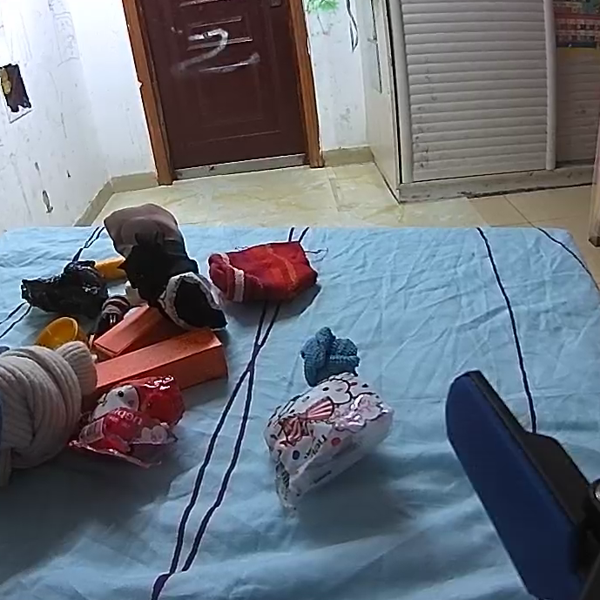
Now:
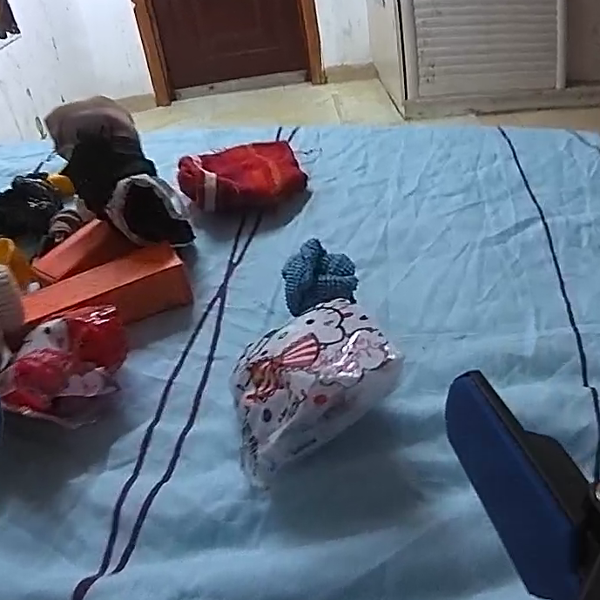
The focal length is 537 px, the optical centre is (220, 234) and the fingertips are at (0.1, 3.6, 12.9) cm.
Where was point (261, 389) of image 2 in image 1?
[291, 437]
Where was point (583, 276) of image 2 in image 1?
[539, 353]
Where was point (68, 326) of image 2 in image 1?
[137, 391]
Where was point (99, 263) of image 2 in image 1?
[152, 342]
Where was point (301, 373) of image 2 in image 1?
[321, 424]
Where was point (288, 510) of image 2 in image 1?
[310, 524]
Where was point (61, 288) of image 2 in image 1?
[122, 361]
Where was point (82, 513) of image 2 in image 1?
[152, 531]
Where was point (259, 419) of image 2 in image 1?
[289, 457]
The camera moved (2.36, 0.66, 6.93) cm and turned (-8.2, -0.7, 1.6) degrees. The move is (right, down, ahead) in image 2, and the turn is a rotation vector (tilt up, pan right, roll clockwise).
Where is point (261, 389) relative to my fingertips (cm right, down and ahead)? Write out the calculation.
Match in image 1: (291, 437)
Lens distortion: too large to triangulate
Depth by eye ≈ 17.3 cm
Right of the camera ≈ 1.4 cm
Down from the camera ≈ 5.2 cm
From the fingertips = (right, down, depth) - fingertips = (1.4, 5.2, 17.3) - (0.1, 3.6, 12.9) = (1.3, 1.6, 4.4) cm
Between the fingers? no
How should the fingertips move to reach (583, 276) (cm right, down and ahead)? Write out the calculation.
Match in image 1: (539, 353)
Lens distortion: too large to triangulate
Depth by eye ≈ 21.8 cm
Right of the camera ≈ 17.8 cm
Down from the camera ≈ 2.1 cm
From the fingertips = (right, down, depth) - fingertips = (17.8, 2.1, 21.8) - (0.1, 3.6, 12.9) = (17.7, -1.5, 8.9) cm
Between the fingers? no
